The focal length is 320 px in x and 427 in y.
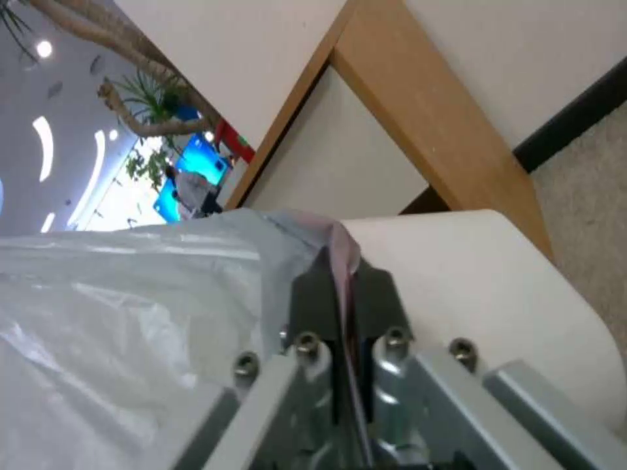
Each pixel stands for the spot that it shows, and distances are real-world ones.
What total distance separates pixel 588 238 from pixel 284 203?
1.588ft

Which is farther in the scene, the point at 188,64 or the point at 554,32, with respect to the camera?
the point at 188,64

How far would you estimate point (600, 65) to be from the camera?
542 mm

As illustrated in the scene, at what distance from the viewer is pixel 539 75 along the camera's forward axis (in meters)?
0.570

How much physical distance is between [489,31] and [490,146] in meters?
0.156

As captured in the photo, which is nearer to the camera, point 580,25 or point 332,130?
point 332,130

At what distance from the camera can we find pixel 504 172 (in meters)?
0.538

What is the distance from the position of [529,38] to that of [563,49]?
5.8 centimetres

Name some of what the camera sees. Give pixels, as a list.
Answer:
- trash can (163, 326)

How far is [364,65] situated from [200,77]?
1.761ft

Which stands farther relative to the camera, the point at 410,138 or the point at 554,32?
the point at 554,32

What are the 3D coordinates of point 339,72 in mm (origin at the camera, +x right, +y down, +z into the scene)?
(25, -126, 323)

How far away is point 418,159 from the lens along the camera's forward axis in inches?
13.76

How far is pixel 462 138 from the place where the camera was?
0.462 metres

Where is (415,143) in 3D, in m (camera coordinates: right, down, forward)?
(0.109, -0.076, 0.344)

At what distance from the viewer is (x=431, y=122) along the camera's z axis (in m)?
0.405

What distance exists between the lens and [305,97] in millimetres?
335

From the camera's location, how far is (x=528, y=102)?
59.6cm
